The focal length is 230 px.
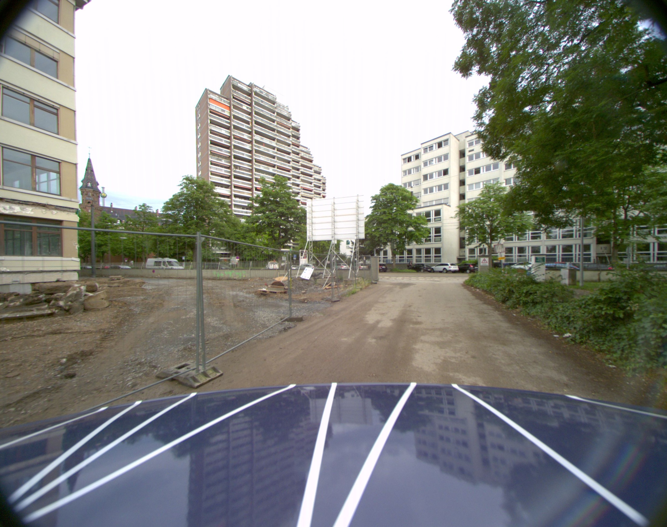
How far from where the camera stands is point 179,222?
92.9 ft

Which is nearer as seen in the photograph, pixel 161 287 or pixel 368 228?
pixel 161 287

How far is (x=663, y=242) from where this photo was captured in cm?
3237

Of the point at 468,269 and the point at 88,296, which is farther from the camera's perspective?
the point at 468,269

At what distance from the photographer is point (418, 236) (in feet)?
113

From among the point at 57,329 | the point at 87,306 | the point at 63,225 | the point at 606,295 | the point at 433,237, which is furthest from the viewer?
the point at 433,237

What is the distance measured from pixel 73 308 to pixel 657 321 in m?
12.8

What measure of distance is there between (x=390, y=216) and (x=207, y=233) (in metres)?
26.2

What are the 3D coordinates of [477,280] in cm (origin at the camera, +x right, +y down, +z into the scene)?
(816, 80, 1334)

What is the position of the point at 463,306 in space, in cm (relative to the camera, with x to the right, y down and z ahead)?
(477, 148, 867)

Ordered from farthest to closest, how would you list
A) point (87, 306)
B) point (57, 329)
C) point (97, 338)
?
point (87, 306) → point (57, 329) → point (97, 338)

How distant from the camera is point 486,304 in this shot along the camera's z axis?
8747mm

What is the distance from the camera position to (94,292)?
8.59m

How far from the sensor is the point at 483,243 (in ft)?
115

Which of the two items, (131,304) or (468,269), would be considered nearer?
(131,304)

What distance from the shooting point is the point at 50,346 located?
493 centimetres

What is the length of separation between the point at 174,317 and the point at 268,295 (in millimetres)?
4011

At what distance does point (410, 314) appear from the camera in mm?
7610

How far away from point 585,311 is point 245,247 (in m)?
47.4

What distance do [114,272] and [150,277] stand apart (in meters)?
7.10

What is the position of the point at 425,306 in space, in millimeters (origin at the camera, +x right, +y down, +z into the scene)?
(3396, 1520, 8794)

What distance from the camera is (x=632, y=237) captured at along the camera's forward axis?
30.1 meters

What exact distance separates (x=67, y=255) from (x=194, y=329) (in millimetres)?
21792
